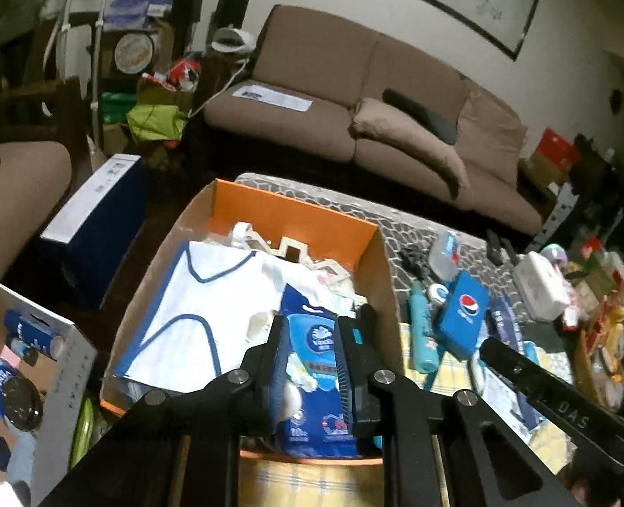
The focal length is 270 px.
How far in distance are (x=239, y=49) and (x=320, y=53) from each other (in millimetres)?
540

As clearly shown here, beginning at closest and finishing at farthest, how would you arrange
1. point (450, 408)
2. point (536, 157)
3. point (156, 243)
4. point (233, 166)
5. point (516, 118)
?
point (450, 408) → point (156, 243) → point (233, 166) → point (516, 118) → point (536, 157)

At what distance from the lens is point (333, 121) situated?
1.01 metres

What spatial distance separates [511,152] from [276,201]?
1805 millimetres

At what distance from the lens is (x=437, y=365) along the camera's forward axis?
32.1 cm

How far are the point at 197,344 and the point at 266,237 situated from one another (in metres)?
0.23

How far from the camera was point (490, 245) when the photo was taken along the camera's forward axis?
65.5cm

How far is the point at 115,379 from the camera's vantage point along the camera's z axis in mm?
151

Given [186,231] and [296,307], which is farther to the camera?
[186,231]

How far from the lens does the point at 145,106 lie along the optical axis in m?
0.91

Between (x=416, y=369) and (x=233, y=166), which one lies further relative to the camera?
(x=233, y=166)

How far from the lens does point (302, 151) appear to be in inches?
38.94

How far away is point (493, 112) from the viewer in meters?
1.30

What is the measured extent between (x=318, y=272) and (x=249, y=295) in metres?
0.14

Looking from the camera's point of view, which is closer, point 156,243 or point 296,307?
point 296,307

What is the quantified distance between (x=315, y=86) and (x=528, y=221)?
1.43 metres

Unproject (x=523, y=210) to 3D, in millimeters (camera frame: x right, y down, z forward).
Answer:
(1211, -249, 1208)

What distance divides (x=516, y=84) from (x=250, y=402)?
239.3cm

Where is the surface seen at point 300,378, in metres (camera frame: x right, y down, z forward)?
(-0.009, 0.101, 0.205)

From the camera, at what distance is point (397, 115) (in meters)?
0.99

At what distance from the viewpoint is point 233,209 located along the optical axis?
366 millimetres

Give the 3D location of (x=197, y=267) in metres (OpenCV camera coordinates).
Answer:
(-0.112, 0.013, 0.250)

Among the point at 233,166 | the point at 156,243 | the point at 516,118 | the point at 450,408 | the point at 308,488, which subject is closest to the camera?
the point at 450,408
